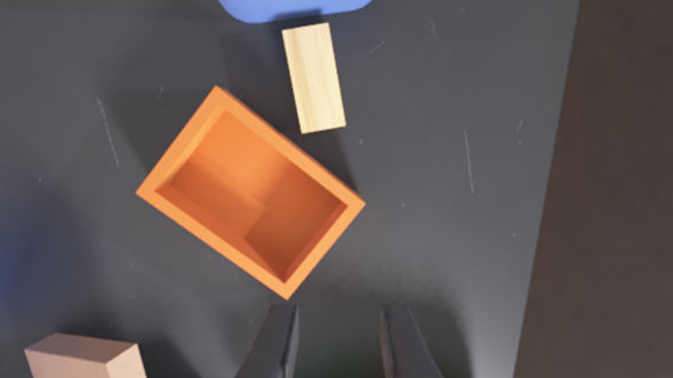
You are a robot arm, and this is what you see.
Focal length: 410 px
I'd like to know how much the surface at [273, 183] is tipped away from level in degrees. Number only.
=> 0
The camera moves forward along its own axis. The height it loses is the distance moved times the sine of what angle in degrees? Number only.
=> 80
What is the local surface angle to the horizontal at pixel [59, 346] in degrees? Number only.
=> 90
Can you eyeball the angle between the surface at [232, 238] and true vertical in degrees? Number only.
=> 1
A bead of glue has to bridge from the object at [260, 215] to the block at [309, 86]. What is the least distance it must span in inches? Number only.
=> 0.3
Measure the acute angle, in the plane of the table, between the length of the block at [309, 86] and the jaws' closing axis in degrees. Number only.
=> 80
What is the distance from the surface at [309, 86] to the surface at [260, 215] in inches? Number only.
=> 3.3
